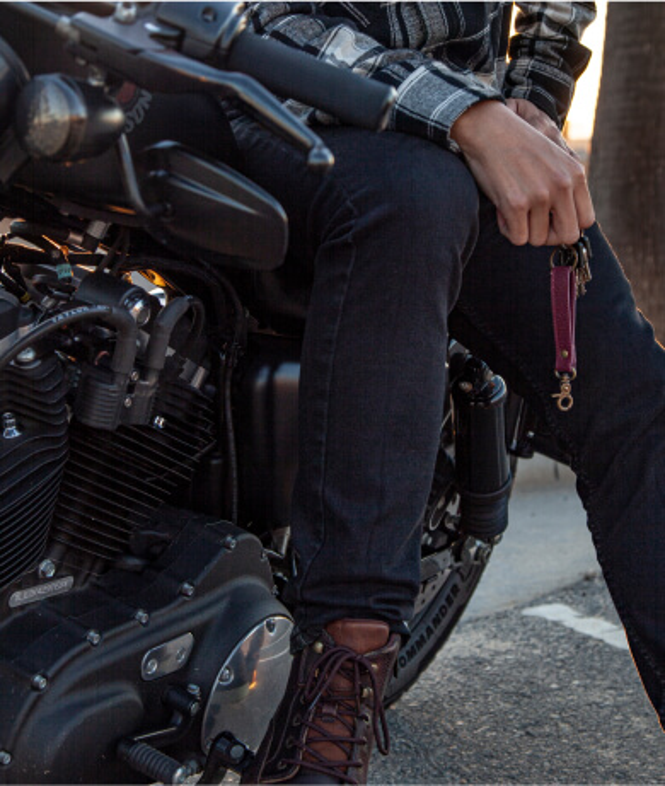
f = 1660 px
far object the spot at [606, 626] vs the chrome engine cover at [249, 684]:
spot at [606, 626]
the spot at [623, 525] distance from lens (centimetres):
131
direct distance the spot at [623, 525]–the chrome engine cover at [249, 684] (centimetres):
33
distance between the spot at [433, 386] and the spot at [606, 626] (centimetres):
79
